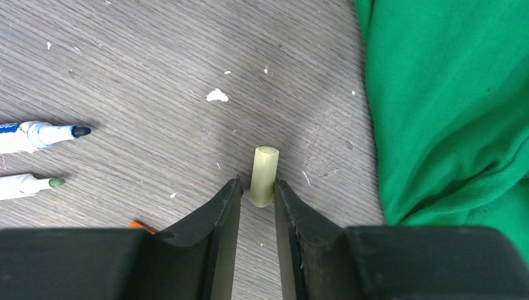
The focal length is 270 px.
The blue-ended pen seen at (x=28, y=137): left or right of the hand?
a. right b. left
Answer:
b
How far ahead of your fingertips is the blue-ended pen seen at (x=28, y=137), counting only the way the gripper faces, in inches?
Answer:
0.3 inches
